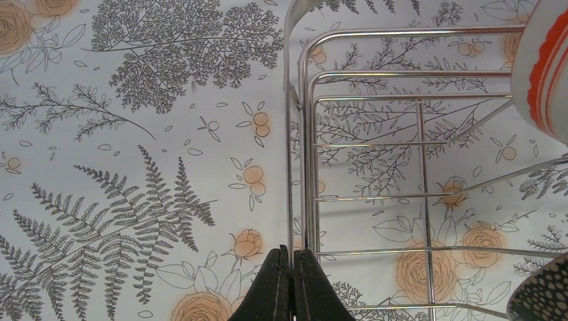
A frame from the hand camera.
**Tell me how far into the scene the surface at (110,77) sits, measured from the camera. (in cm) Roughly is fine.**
Approximately 19 cm.

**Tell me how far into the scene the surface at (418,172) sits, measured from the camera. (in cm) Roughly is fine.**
Approximately 19 cm.

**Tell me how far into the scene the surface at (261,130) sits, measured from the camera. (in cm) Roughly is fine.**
Approximately 19 cm.

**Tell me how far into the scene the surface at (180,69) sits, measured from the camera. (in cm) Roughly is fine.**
Approximately 19 cm.

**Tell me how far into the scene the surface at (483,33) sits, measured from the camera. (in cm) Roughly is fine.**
Approximately 20 cm.

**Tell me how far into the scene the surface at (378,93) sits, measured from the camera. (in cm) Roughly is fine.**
Approximately 20 cm.

